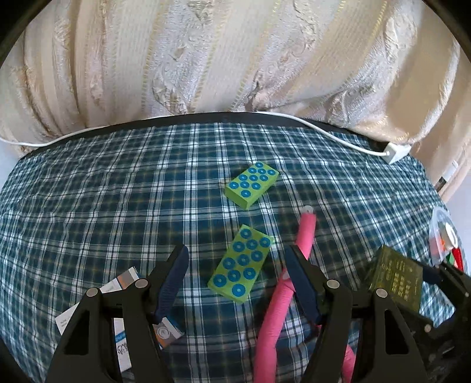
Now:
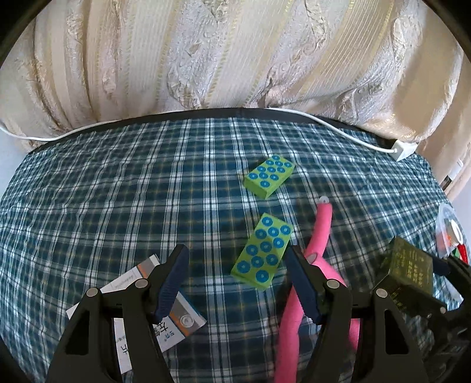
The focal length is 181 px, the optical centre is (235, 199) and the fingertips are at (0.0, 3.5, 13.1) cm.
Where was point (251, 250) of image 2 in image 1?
[228, 263]
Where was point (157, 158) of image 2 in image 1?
[141, 166]
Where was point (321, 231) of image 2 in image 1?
[304, 241]
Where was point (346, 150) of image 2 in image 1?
[335, 155]
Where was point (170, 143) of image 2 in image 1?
[154, 151]
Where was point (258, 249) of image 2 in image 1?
[235, 263]
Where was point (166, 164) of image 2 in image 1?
[149, 172]
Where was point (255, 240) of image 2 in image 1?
[232, 253]
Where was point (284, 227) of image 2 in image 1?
[263, 239]
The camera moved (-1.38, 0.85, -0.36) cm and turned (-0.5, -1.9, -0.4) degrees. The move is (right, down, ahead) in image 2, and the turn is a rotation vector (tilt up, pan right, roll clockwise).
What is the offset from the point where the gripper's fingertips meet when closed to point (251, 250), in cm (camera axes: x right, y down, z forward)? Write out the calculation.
Match in image 1: (228, 263)
Lens distortion: too large to triangulate
Depth ≈ 13.5 cm
Right of the camera = (x - centre x) × depth / focal length = (251 - 235) × 13.5 / 181 = 1.2 cm
Down from the camera = (y - centre y) × depth / focal length = (250 - 199) × 13.5 / 181 = 3.8 cm
From the fingertips = (right, down, depth) - fingertips = (1.2, 3.8, 13.5) - (0.0, 3.5, 13.1) = (1.2, 0.3, 0.4) cm
Between the fingers? yes
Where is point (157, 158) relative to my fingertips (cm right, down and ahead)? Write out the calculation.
Match in image 1: (141, 166)
Lens distortion: too large to triangulate
Depth ≈ 21.5 cm
Right of the camera ≈ -10.2 cm
Down from the camera ≈ -5.4 cm
From the fingertips = (right, down, depth) - fingertips = (-10.2, -5.4, 21.5) - (0.0, 3.5, 13.1) = (-10.2, -8.9, 8.4) cm
Between the fingers? no
